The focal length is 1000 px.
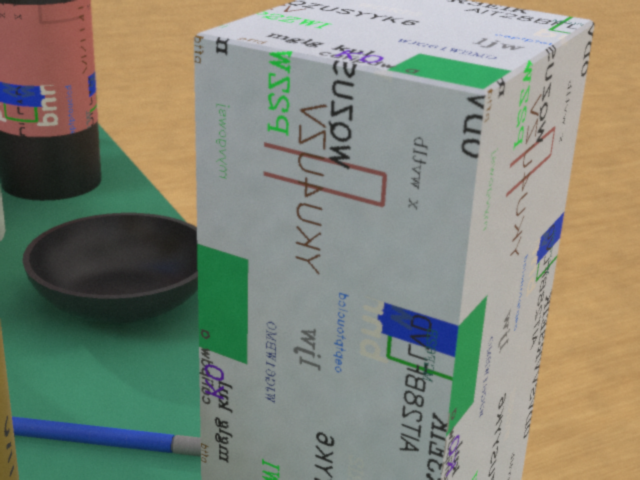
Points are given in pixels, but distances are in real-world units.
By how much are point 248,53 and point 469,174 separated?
0.168 ft

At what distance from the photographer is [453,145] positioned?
18.4 centimetres

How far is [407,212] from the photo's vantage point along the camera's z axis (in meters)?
0.194

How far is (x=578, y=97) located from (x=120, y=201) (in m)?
0.400

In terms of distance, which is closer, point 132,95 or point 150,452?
point 150,452

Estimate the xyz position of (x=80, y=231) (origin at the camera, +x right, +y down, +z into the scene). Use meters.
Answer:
(-0.121, -0.004, 0.505)

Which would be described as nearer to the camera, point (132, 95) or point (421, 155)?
point (421, 155)

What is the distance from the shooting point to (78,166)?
58.8 cm

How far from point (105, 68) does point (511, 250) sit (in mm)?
3431

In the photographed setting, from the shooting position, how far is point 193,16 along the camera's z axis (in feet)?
13.848

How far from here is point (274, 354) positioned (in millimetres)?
226

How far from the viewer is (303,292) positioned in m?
0.215

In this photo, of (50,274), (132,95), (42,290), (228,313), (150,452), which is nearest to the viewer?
(228,313)

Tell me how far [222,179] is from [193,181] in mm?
2433

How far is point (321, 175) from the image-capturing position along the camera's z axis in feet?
0.661

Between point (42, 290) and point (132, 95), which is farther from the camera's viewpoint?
point (132, 95)

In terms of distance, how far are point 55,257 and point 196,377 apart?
4.38 inches

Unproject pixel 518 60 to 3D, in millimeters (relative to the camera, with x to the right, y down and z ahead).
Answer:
(39, -35, 196)

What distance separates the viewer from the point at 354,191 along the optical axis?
0.199 meters

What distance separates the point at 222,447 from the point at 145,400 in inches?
6.84

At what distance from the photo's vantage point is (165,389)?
0.421 m

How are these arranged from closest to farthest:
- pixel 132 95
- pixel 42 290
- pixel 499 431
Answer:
pixel 499 431 < pixel 42 290 < pixel 132 95

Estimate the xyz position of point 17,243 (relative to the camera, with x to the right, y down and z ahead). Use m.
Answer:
(-0.163, 0.002, 0.537)
